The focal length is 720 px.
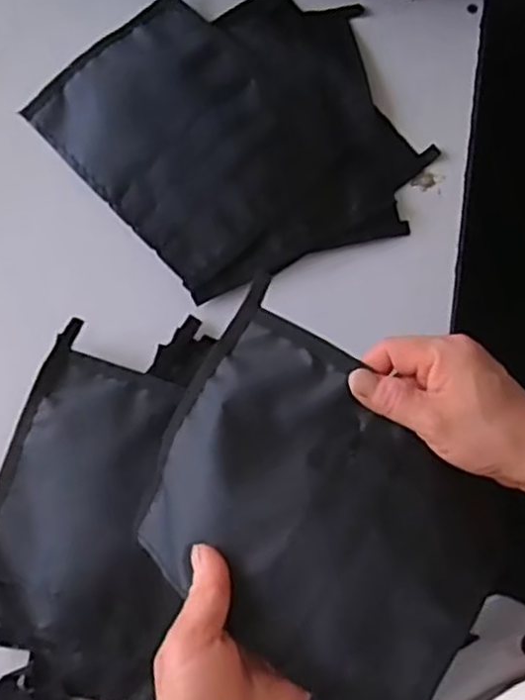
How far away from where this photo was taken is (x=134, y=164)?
0.54 meters

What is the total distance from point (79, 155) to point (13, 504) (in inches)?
10.10

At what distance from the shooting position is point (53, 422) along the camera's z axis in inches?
19.66

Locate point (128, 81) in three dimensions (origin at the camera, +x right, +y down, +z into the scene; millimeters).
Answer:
(-101, -203, 543)

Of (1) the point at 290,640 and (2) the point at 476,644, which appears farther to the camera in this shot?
(2) the point at 476,644

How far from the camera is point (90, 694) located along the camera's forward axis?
475mm

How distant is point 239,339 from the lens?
427 millimetres

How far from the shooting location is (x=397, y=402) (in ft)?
1.26

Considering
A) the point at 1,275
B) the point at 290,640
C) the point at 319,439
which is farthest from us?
the point at 1,275

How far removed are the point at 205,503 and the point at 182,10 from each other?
0.39 m

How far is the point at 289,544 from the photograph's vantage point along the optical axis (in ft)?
1.21

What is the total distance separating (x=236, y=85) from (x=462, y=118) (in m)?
0.18

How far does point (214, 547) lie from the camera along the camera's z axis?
0.37m

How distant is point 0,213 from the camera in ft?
1.78

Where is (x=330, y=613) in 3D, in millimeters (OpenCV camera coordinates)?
(34, 128, 352)

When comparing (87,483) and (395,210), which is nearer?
(87,483)

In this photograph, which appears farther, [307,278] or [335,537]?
[307,278]

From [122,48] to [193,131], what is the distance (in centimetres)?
9.0

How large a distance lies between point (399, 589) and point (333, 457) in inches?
2.94

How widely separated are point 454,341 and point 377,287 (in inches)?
6.24

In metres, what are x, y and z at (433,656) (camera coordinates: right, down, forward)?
(0.081, 0.145, 0.340)

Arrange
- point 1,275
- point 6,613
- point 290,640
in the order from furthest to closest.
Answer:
point 1,275
point 6,613
point 290,640

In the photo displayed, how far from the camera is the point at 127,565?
0.47 m
